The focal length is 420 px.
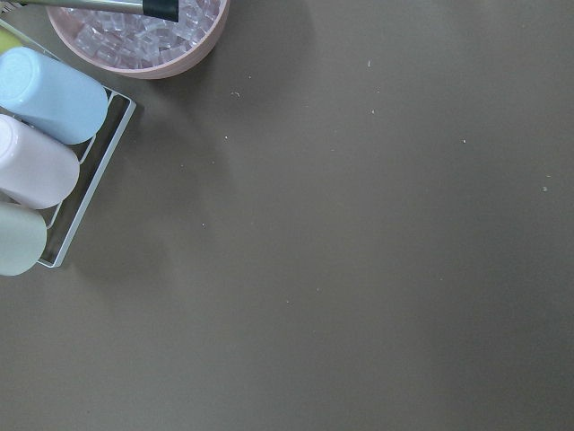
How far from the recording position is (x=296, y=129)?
50.9 centimetres

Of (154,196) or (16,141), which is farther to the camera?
(154,196)

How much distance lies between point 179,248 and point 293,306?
0.156 meters

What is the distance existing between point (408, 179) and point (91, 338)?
16.95 inches

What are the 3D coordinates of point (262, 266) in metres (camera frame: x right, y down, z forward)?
(-0.030, 0.058, 0.504)

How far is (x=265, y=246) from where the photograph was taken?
505 mm

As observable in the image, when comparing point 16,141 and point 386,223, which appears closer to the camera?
point 16,141

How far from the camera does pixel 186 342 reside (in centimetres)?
50.5

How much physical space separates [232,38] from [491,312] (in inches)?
17.87

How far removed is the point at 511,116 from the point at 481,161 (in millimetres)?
65

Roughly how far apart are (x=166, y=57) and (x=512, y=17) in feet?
1.357

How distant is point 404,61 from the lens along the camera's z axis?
1.657ft

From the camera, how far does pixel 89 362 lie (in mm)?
510

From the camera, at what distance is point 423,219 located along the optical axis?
0.496m

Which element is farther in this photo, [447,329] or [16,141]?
[447,329]

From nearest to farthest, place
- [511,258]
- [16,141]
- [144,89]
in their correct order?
[16,141], [511,258], [144,89]

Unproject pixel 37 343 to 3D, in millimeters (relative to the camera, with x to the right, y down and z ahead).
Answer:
(-310, 155, 514)

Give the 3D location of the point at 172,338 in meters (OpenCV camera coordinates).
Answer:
(-0.139, 0.145, 0.506)

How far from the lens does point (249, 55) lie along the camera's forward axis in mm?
516

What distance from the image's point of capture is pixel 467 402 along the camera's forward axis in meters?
0.485

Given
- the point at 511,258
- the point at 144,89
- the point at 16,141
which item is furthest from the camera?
the point at 144,89

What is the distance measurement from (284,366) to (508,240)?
304 mm

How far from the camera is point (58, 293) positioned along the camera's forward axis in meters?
0.516
